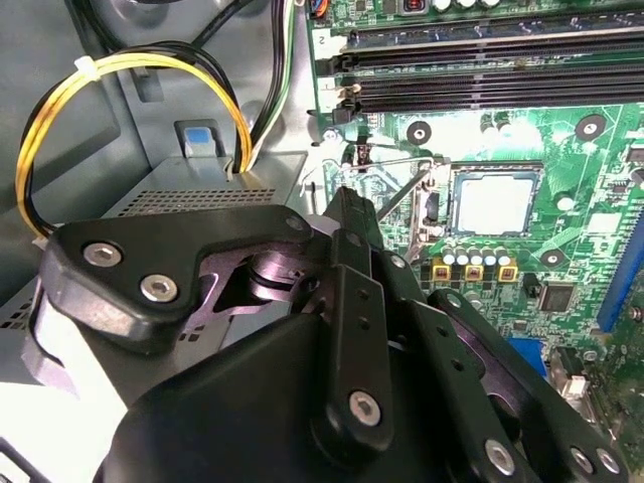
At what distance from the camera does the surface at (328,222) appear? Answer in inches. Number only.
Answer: 5.3
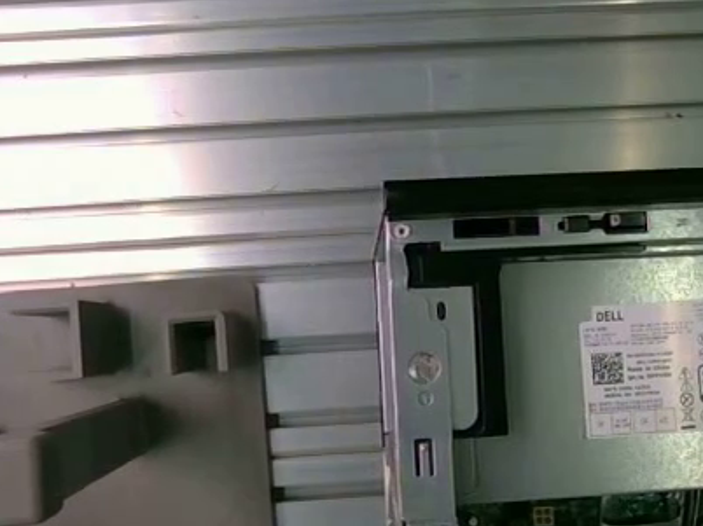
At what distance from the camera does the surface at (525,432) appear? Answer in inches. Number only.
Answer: 8.5
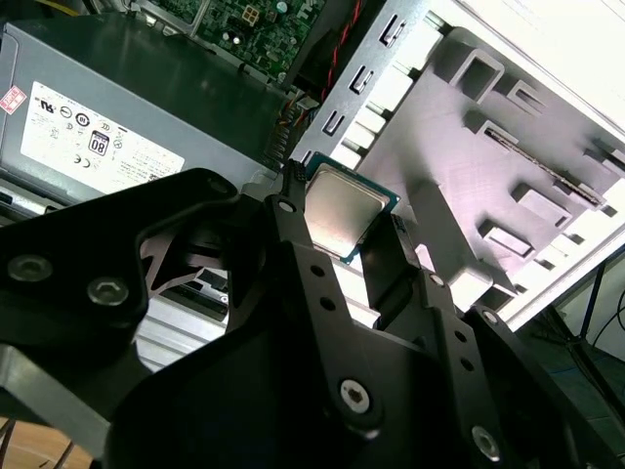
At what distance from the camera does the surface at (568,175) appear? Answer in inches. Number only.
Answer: 14.2
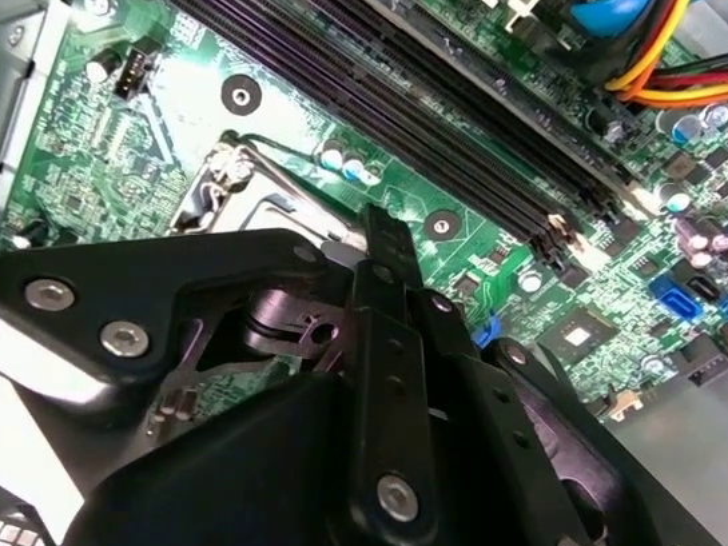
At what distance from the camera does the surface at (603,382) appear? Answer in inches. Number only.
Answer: 8.5
